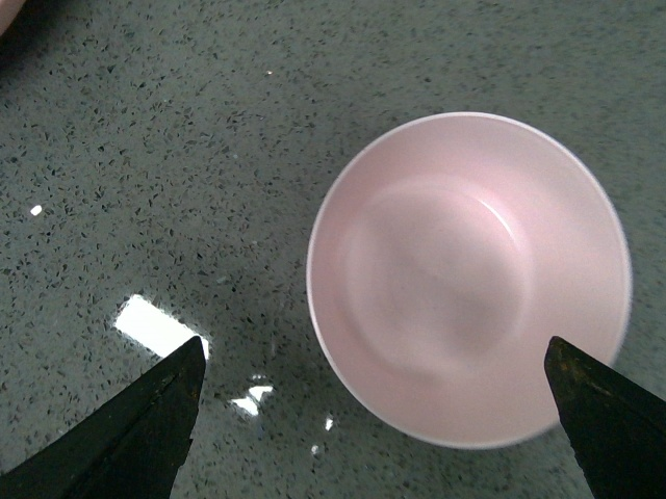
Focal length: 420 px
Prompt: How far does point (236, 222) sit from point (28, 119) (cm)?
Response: ~10.1 cm

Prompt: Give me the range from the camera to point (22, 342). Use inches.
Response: About 6.7 in.

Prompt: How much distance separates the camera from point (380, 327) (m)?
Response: I'd say 0.183 m.

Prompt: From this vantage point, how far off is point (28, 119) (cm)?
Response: That's 17.9 cm.

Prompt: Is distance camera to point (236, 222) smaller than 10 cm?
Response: no

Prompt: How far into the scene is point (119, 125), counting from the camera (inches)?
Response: Somewhere near 7.2 in.

